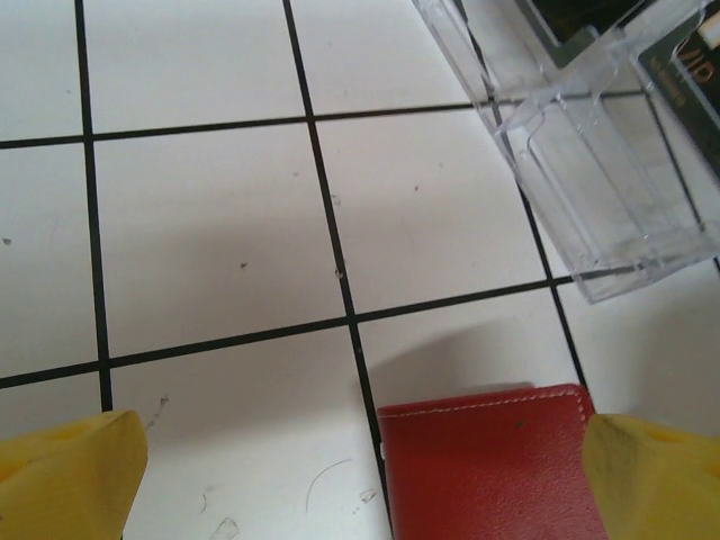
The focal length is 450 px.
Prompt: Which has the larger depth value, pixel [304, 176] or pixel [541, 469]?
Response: Pixel [304, 176]

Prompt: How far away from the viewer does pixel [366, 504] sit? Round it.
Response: 7 inches

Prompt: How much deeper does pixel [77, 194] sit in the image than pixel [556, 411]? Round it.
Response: 1 inch

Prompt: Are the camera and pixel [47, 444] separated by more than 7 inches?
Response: No

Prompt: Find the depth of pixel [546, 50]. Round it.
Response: 9 inches

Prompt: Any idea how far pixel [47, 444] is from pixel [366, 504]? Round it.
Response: 5 inches

